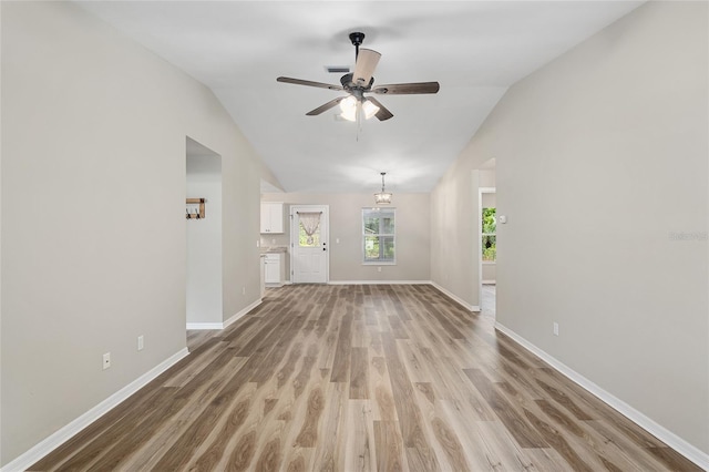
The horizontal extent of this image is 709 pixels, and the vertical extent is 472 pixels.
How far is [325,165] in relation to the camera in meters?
6.82

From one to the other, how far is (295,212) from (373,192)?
2115mm

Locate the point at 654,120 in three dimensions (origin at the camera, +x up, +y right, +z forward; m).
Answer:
(0.76, 1.96, 2.23)

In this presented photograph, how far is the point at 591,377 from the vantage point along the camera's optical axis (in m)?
2.77

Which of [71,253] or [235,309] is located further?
[235,309]

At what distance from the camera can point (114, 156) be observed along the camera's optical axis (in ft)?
8.52

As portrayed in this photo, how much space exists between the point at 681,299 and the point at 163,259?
3941 millimetres

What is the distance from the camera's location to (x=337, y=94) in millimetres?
4305

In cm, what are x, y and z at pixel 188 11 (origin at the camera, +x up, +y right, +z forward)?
(161, -119, 245)

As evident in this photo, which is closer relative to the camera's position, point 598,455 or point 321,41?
point 598,455

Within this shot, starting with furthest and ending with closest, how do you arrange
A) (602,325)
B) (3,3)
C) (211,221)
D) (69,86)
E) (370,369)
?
(211,221) > (370,369) > (602,325) > (69,86) > (3,3)

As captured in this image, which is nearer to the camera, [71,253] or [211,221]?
[71,253]

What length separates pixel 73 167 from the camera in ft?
7.30

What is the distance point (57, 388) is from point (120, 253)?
0.97 m

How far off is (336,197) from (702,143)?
7410 mm

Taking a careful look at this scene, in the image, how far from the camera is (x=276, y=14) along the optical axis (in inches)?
98.7

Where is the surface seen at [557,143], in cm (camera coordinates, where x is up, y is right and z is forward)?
(88, 193, 324)

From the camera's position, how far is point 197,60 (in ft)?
10.7

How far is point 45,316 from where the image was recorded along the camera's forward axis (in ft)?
6.68

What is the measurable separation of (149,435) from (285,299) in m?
4.52

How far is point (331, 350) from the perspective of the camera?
373cm

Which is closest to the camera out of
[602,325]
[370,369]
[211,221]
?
[602,325]

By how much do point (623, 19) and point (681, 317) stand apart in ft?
6.93
